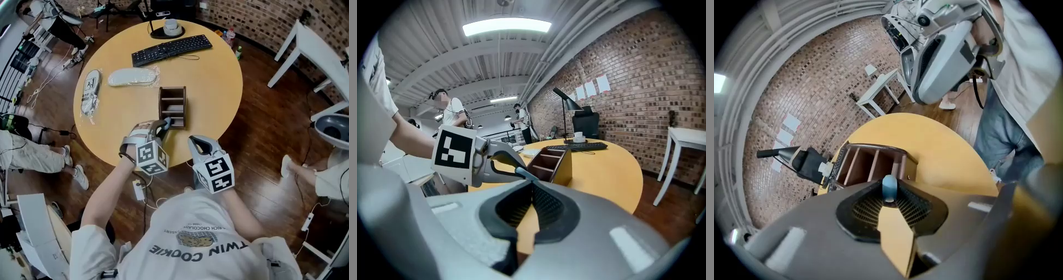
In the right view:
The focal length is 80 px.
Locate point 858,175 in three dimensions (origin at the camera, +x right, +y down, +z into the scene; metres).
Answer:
(-0.070, 0.084, 0.184)

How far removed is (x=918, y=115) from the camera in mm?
287

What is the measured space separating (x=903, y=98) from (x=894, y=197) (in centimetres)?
233.5

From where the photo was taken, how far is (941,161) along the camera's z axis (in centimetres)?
16.4

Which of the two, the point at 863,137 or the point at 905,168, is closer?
the point at 905,168

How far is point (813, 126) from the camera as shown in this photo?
117.3 centimetres

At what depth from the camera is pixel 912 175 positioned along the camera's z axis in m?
0.172

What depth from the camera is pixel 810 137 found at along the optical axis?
118.0 centimetres

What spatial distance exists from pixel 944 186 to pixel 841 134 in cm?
173.2

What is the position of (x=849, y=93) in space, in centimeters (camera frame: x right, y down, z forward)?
(-74.7, -89.4, 140.6)

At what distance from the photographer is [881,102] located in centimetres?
184.8

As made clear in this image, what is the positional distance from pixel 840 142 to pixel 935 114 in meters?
1.791

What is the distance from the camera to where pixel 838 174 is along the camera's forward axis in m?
0.184

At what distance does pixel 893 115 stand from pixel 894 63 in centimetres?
230.6

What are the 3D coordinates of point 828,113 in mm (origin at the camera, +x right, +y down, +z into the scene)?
(-1078, -475, 1281)

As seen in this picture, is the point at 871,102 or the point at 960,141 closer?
the point at 960,141

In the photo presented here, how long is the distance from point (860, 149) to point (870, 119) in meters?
1.719

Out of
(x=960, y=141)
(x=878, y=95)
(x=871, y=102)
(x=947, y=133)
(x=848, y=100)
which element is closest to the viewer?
(x=960, y=141)

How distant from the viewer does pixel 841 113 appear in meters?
1.426

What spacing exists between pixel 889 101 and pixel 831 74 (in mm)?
1389

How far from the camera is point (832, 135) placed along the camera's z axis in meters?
1.417

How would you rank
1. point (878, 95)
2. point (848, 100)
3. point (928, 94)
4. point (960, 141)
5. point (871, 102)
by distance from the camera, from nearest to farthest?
1. point (928, 94)
2. point (960, 141)
3. point (871, 102)
4. point (848, 100)
5. point (878, 95)

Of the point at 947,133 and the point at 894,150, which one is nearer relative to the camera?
the point at 894,150
